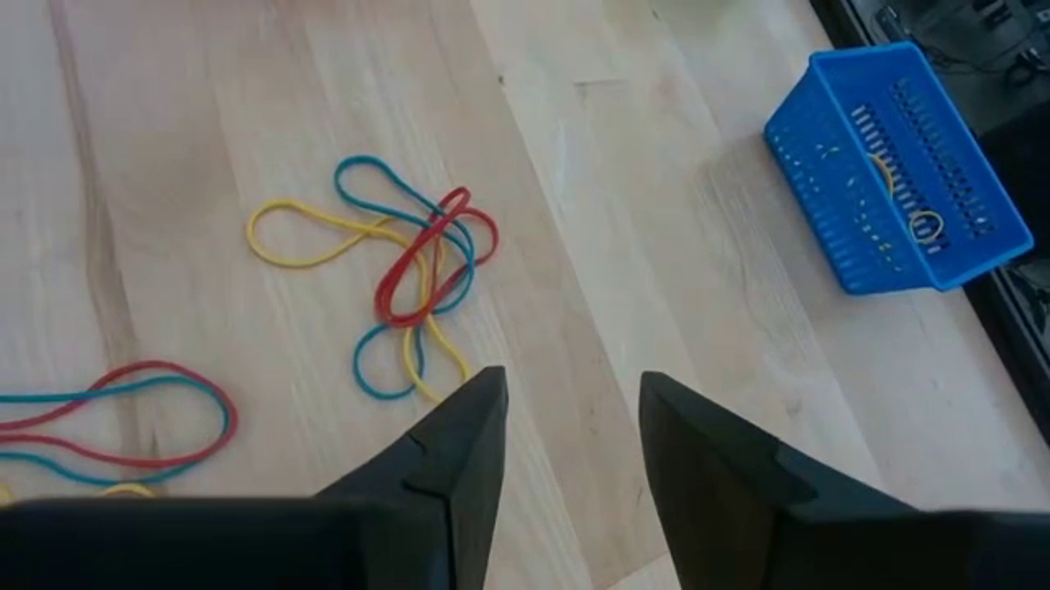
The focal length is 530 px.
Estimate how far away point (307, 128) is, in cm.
24.4
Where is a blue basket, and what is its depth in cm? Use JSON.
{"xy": [901, 164], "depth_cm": 36.9}
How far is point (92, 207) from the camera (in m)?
0.203
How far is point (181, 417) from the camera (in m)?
0.191
